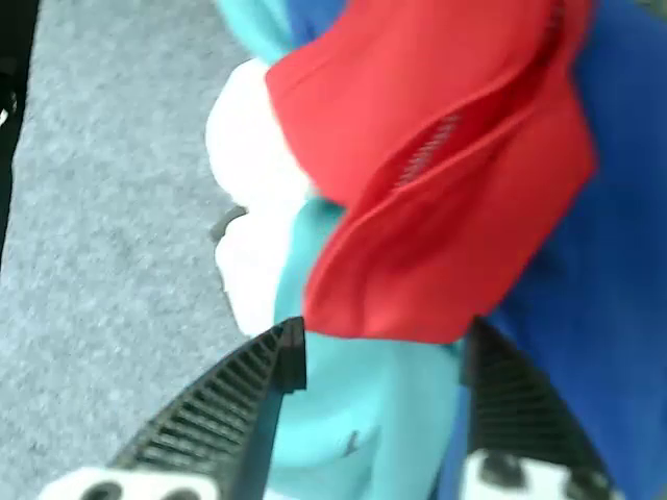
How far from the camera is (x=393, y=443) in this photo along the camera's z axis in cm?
17.9

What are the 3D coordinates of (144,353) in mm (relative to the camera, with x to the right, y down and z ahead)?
(-113, 62, 285)

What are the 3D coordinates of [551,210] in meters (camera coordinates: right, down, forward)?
(0.067, -0.012, 0.143)

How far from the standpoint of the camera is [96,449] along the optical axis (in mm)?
296

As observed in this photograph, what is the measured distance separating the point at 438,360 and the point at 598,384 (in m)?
0.064

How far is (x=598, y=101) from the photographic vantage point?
165 mm

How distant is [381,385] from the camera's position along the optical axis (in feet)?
0.573

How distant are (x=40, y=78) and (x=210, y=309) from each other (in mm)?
199

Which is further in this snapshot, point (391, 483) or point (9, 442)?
point (9, 442)

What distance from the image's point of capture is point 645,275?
17.1 cm

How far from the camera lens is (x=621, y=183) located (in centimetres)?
16.6

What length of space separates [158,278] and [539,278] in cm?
21.2

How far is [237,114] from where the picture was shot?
0.774ft

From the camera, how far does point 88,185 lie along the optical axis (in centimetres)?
30.3

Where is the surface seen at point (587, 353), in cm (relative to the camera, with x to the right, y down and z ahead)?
(9.6, 3.8, 17.7)

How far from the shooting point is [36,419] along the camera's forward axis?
31.4 centimetres

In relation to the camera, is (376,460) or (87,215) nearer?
(376,460)

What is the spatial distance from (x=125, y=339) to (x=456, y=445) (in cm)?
20.8

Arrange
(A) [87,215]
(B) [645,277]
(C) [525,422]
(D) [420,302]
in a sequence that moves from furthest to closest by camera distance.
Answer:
1. (A) [87,215]
2. (B) [645,277]
3. (D) [420,302]
4. (C) [525,422]

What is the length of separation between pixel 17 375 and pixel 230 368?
0.292m

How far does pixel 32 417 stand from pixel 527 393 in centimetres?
33.4

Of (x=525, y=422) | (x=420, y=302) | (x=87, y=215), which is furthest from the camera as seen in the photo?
(x=87, y=215)
